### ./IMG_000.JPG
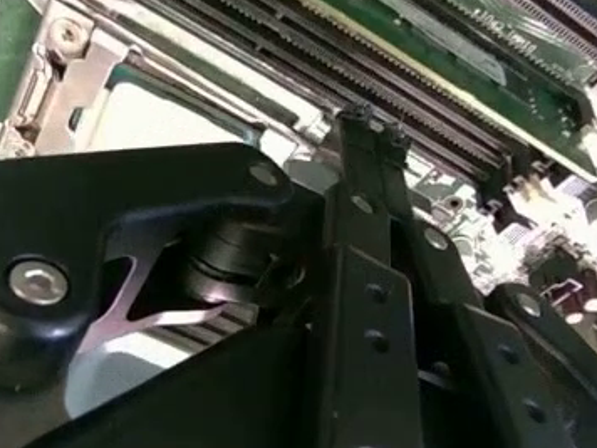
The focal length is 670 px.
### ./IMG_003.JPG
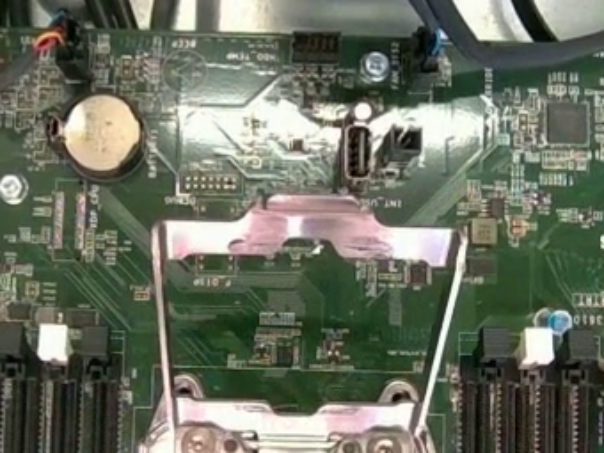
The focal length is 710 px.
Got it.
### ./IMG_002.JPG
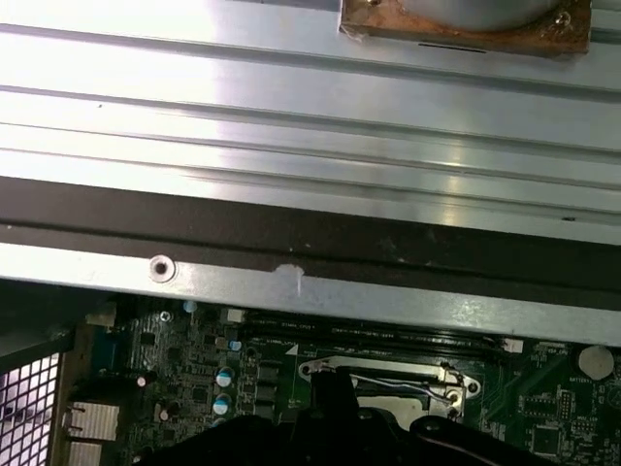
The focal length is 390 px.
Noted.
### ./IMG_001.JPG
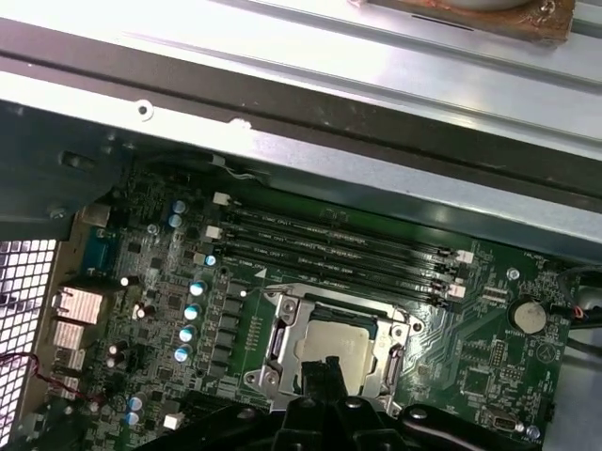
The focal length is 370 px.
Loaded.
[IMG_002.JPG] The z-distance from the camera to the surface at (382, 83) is 24.7 cm.
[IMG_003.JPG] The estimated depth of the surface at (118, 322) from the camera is 17.8 cm.
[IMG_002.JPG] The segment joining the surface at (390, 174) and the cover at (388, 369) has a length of 12.0 cm.
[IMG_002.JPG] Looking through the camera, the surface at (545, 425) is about 21.6 cm away.
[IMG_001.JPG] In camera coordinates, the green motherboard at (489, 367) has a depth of 23.4 cm.
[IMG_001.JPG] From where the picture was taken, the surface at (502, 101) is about 26.1 cm away.
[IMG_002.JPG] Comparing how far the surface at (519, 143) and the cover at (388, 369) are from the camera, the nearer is the cover at (388, 369).
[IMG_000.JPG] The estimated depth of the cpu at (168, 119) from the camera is 17.4 cm.
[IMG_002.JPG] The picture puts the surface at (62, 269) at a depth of 6.9 cm.
